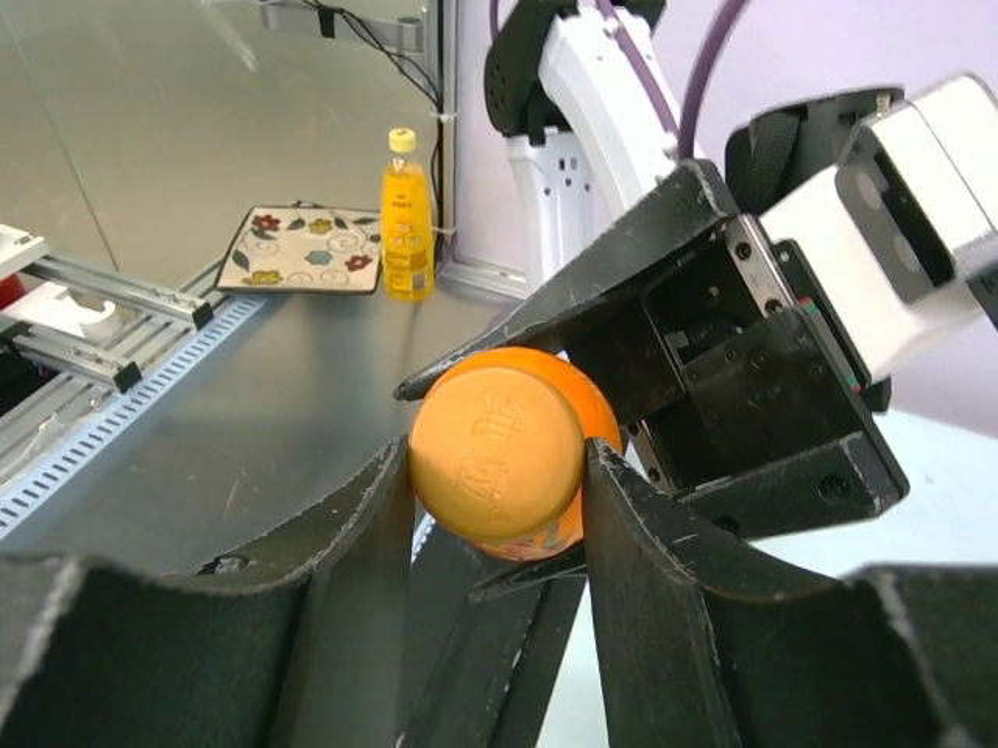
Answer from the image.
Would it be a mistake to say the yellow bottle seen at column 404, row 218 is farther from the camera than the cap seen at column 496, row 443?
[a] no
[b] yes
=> [a] no
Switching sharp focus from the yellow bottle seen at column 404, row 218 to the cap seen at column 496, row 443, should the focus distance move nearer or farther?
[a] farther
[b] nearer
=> [b] nearer
